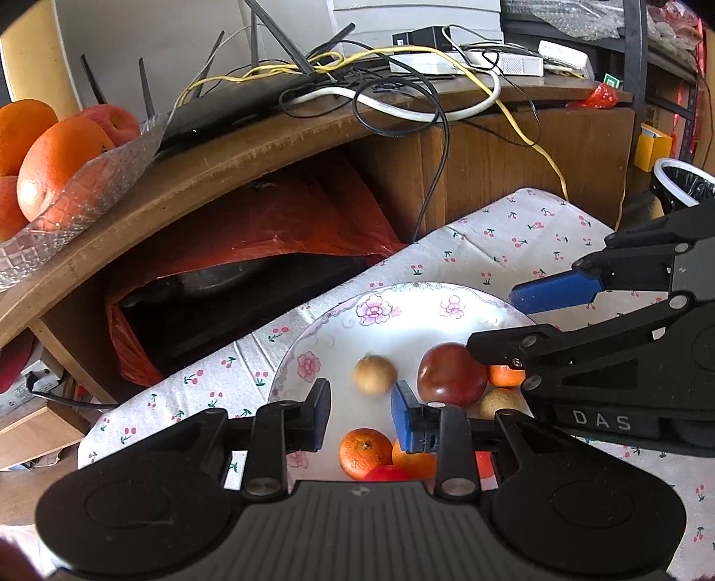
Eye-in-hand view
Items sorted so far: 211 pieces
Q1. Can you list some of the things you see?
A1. Plate, round fruit-like items, tablecloth, cables, wooden shelf.

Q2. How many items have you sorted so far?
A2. I have sorted 211 pieces so far.

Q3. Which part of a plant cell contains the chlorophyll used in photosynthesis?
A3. Chlorophyll is found in the chloroplasts.

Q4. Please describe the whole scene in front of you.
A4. Black gripper parts reach over a flower-patterned dish holding several round, fruit-like items, set on a white cloth with small printed flowers. Behind it is a curved wooden shelf with tangled cables and electronic devices on top and a red plastic bag underneath. A clear bowl of orange and reddish fruit sits at the upper left.

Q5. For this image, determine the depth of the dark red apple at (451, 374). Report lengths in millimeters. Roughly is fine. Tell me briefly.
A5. It's roughly 171 millimetres from the lens.

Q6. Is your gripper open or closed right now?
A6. My gripper is open, with a clear gap between its jaws.

